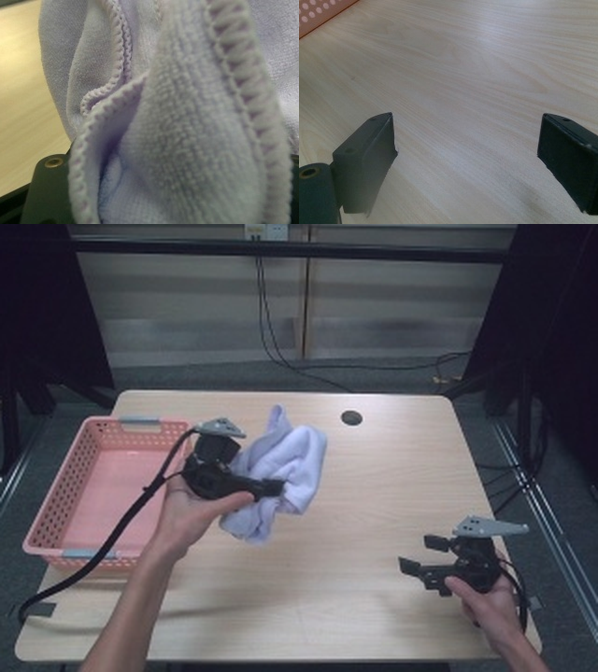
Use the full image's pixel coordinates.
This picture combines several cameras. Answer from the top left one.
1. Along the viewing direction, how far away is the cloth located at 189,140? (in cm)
6 cm.
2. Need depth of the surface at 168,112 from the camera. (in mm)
59 mm.
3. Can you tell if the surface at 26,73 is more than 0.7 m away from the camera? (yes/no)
No.
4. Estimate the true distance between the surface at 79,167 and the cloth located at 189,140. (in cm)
4 cm.
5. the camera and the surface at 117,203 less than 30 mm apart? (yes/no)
No.
